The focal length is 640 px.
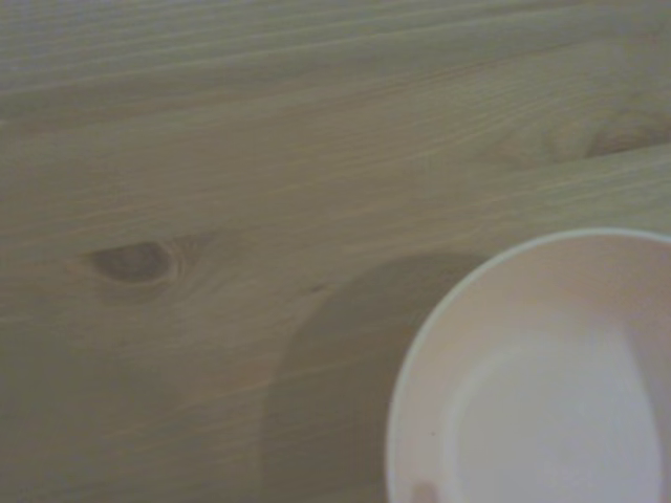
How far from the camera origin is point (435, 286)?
0.234 meters

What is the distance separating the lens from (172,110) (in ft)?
0.801

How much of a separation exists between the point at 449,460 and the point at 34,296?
0.501 feet

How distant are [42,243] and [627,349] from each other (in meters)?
0.208

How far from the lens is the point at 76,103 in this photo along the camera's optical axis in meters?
0.242

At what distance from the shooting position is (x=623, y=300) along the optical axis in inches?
8.69

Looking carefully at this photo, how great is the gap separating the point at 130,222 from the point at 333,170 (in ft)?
0.251

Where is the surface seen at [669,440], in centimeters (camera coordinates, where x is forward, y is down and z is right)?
(22.5, 6.5, 11.6)

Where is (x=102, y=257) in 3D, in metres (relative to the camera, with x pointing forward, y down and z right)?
(0.229, 0.001, -0.082)

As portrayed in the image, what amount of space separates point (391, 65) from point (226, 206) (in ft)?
0.281

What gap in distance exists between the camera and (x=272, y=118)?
24.6cm

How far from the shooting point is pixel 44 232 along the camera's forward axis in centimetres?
23.0

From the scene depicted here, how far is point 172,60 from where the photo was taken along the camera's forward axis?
24.8 cm

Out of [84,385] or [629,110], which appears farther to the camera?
[629,110]

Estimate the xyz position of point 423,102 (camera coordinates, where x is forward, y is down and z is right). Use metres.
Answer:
(0.251, -0.060, 0.035)

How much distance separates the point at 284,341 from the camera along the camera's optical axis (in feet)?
0.741

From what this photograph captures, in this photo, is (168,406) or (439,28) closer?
(168,406)

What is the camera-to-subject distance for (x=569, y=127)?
0.826ft

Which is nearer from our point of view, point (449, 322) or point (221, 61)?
point (449, 322)

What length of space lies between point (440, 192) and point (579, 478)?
111 mm

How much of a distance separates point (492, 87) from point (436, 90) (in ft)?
0.072
